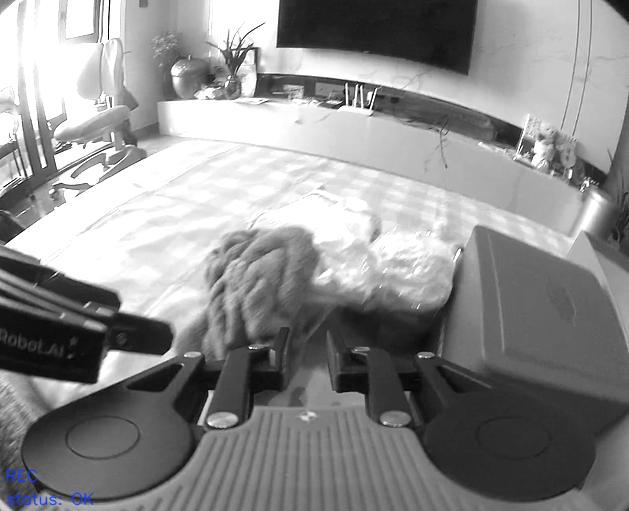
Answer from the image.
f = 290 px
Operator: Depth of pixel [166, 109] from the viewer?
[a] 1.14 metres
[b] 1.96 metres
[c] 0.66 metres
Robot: b
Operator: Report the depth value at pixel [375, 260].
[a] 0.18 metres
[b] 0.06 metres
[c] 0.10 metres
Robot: a
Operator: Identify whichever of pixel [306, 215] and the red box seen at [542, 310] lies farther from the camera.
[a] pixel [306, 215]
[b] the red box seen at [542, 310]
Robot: a
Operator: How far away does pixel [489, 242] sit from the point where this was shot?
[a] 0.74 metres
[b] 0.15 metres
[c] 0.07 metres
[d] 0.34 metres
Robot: b
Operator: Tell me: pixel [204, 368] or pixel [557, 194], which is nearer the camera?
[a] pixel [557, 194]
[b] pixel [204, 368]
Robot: b
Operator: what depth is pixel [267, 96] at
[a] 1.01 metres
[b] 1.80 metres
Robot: b
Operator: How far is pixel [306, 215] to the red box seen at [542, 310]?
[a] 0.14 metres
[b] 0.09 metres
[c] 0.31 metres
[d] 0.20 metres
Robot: d
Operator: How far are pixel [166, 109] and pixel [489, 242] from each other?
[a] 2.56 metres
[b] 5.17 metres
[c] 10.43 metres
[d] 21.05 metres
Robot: a
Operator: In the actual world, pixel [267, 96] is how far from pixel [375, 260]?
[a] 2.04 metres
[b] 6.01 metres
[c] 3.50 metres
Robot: a
